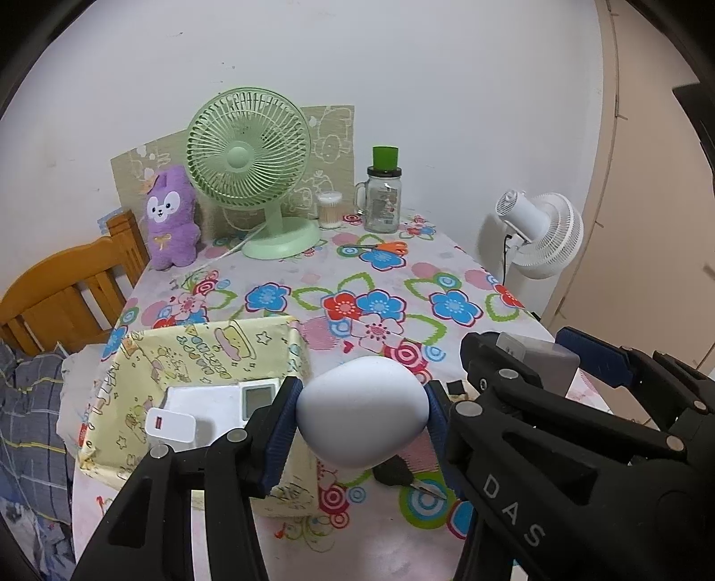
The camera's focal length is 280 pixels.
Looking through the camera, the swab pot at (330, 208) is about 23 inches away.
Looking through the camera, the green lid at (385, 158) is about 19 inches away.
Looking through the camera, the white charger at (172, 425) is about 7 inches away.
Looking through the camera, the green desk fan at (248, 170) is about 14 inches away.
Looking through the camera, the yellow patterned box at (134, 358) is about 8 inches away.
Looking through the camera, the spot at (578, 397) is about 10 inches away.
